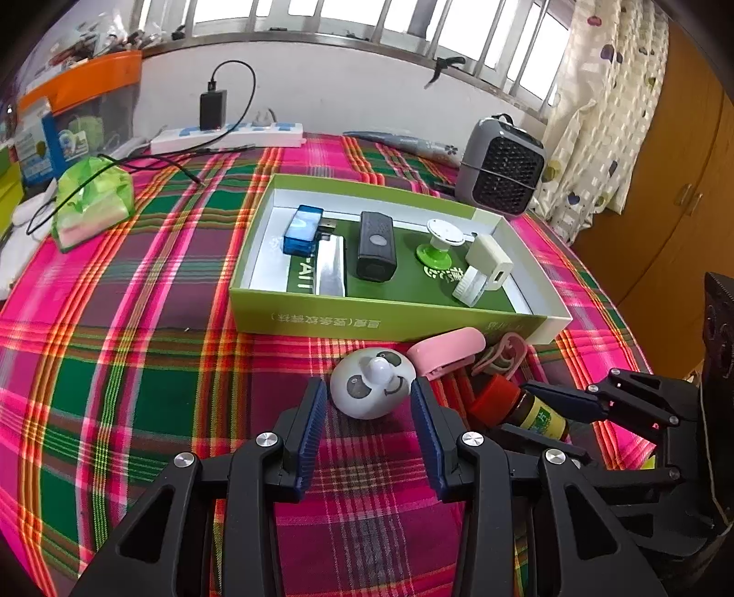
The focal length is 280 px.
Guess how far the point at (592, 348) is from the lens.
approx. 223 mm
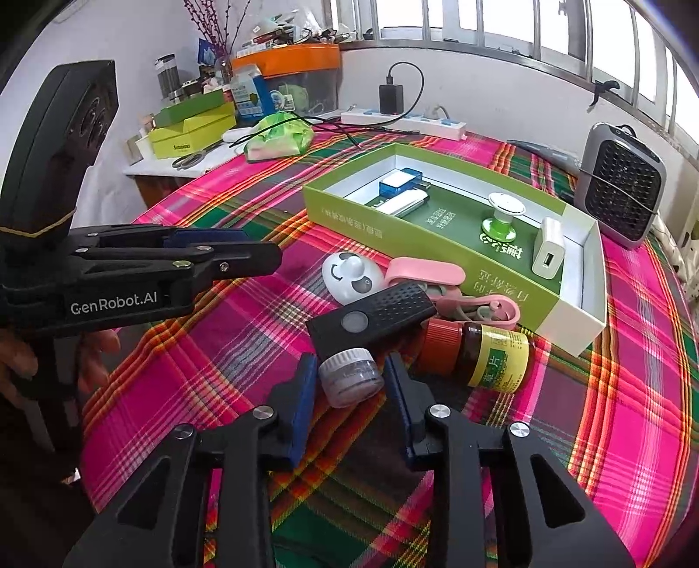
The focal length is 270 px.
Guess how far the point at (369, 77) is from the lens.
approx. 571 mm
